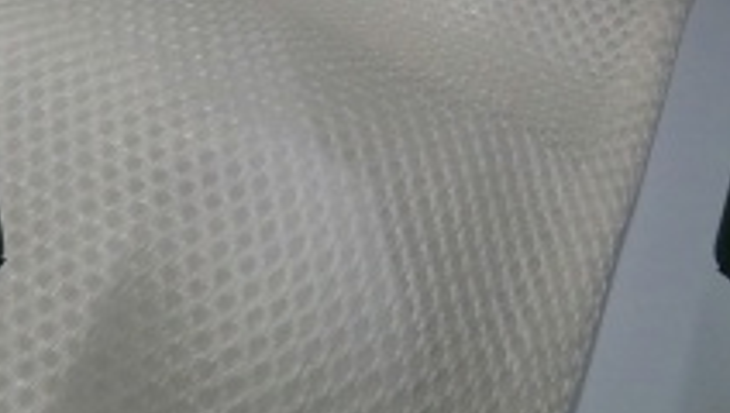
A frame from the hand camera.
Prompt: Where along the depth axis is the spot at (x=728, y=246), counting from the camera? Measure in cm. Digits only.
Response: 9.6

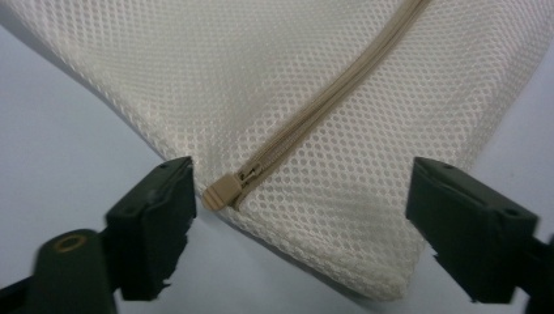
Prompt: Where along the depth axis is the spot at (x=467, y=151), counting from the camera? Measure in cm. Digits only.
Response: 12.9

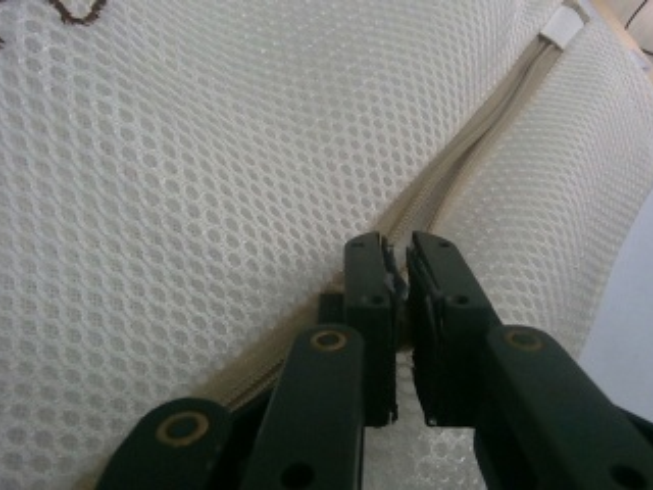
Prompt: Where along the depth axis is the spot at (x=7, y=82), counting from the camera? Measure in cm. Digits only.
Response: 9.6

